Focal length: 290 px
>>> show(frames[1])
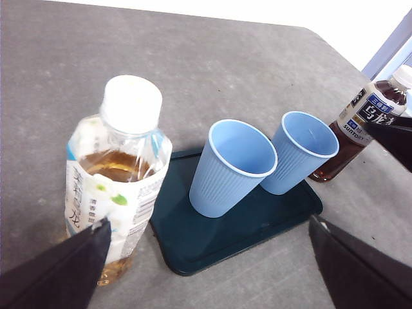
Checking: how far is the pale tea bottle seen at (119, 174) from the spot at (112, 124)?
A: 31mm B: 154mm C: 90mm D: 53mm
A
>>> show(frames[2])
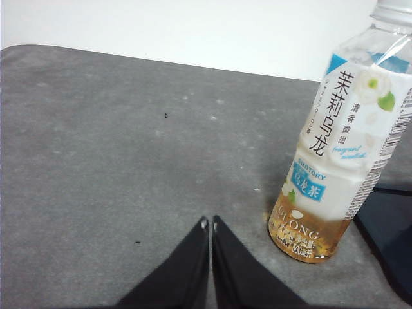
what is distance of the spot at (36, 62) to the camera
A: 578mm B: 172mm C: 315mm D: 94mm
A
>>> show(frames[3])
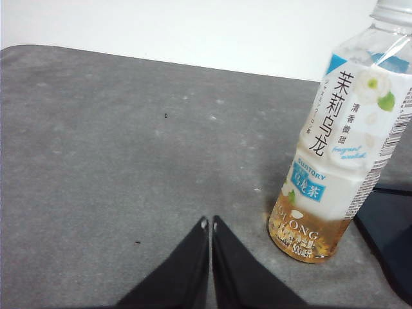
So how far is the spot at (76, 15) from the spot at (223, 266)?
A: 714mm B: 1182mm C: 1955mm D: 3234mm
A
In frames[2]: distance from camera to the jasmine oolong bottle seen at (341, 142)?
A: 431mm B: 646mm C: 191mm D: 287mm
C
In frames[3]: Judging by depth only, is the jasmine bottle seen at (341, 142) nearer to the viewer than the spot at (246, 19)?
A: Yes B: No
A
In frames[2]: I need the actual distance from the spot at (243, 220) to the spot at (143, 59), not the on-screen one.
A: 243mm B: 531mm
B
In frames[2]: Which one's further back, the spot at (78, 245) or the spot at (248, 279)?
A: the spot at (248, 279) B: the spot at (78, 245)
B
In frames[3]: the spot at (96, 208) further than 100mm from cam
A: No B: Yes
B
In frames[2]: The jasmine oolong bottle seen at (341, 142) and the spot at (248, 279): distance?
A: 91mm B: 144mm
B
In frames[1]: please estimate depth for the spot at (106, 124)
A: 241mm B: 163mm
B
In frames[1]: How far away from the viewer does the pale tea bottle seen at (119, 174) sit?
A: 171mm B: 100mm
A
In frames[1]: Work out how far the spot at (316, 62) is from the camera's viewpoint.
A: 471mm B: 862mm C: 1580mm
B
